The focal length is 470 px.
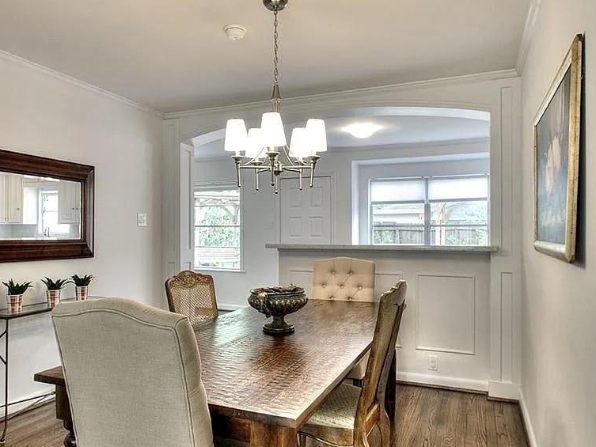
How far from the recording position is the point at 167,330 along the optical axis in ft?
4.10

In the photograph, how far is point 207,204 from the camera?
7.65m

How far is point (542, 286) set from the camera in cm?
235

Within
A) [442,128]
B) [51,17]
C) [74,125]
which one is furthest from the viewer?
[442,128]

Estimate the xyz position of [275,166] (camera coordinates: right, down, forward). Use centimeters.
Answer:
(-13, -31, 260)

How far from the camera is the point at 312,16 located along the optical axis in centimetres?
264

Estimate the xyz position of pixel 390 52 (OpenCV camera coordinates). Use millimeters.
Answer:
(609, -1131, 3194)

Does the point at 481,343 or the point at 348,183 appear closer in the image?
the point at 481,343

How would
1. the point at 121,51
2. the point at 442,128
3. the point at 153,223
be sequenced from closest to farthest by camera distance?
the point at 121,51 < the point at 153,223 < the point at 442,128

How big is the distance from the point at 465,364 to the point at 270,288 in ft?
6.66

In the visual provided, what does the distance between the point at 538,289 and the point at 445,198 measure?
4741 millimetres

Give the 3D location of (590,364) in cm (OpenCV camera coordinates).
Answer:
(82, 40, 137)

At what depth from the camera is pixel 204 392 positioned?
131cm

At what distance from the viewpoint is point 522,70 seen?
3.35m

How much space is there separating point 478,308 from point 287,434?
2737 millimetres

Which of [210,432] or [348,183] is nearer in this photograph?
[210,432]

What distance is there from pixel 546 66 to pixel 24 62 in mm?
3212

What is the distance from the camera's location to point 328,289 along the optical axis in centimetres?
348

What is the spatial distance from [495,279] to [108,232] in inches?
123

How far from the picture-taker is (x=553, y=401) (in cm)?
197

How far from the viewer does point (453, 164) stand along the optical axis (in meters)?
7.04

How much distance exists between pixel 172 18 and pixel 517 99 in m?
2.47

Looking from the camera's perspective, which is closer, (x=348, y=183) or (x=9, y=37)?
(x=9, y=37)
